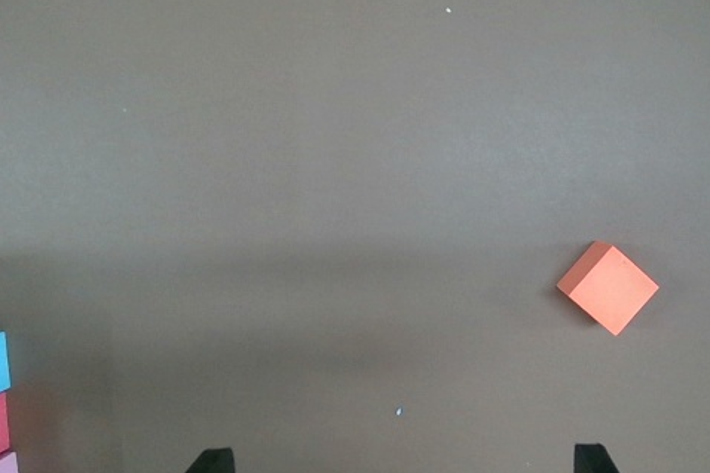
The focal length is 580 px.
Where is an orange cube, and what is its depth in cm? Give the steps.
Position in the image: (609, 289)
Edges: (576, 259), (638, 313)
Apparent span = √((638 − 576)² + (313 − 259)²) = 82 px
Actual span ≈ 7.9 cm
Distance = focal length × actual span ÷ apparent span = 580 × 7.9 ÷ 82 = 55.9 cm
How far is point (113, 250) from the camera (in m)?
0.583
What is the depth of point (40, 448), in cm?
60.0
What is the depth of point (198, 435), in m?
0.598
